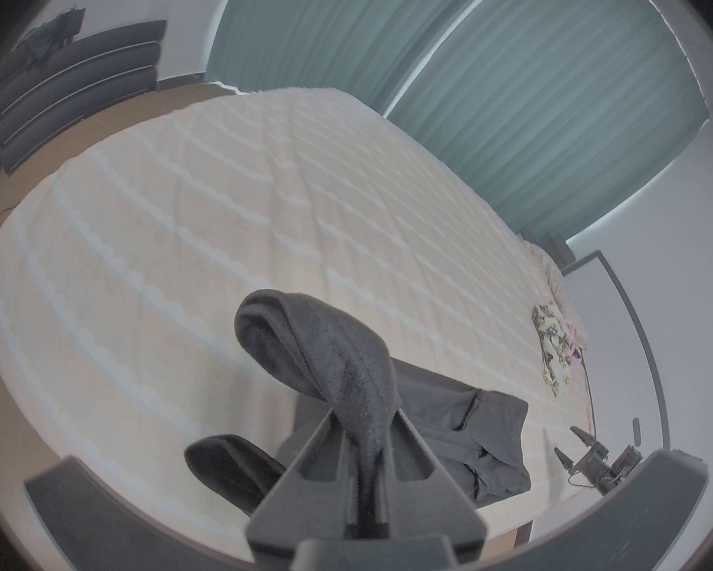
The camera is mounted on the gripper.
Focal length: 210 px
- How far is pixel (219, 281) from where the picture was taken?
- Around 0.206 meters.
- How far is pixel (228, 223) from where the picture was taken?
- Around 0.243 meters.
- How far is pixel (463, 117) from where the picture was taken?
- Around 1.068 meters.
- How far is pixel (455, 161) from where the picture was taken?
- Around 1.308 meters.
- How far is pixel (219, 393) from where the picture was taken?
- Around 0.157 meters.
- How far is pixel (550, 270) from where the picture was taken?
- Around 1.038 meters.
